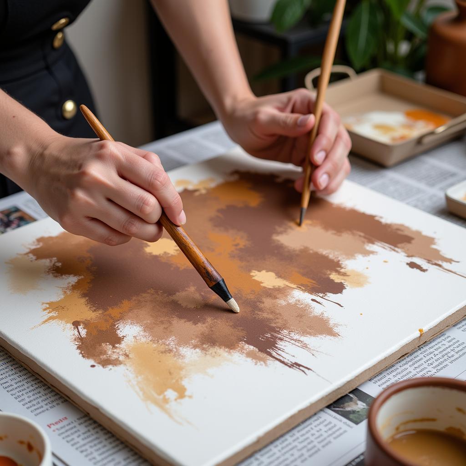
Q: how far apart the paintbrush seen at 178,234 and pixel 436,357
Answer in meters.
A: Approx. 0.235 m.
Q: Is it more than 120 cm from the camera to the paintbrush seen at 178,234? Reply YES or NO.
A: NO.
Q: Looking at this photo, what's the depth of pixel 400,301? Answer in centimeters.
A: Approx. 77.9 cm.
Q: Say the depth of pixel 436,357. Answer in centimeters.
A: Approx. 76.0 cm.
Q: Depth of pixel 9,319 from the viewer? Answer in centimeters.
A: Approx. 75.8 cm.
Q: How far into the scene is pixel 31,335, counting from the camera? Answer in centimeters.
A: Approx. 74.1 cm.
